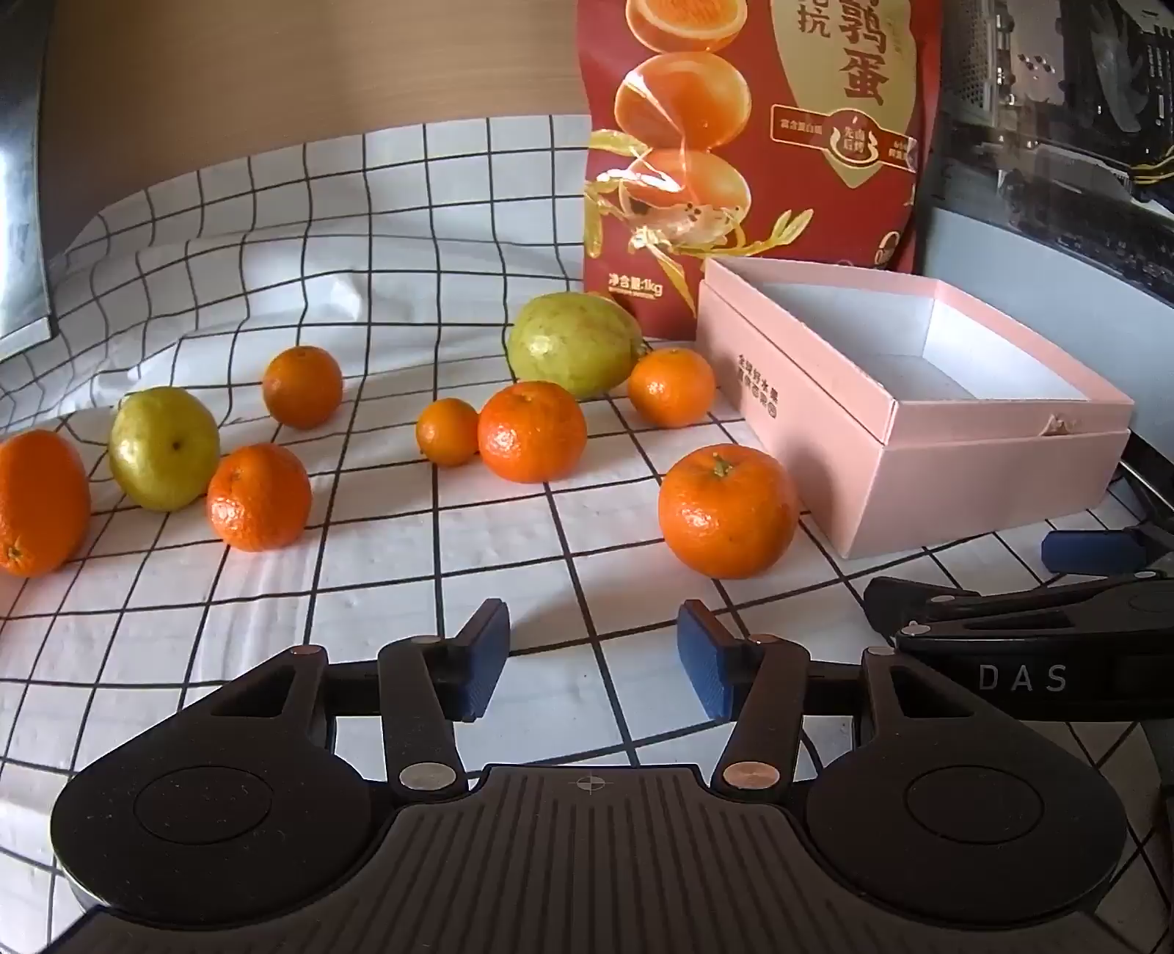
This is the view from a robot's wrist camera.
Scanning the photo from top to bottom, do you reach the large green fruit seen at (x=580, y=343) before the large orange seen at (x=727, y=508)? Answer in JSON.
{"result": "yes"}
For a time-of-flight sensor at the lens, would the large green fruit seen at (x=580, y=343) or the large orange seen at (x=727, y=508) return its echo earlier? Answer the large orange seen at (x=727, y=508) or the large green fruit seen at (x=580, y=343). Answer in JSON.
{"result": "the large orange"}
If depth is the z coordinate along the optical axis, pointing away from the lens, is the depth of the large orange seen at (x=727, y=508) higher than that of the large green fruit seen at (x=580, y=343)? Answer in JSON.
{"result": "no"}
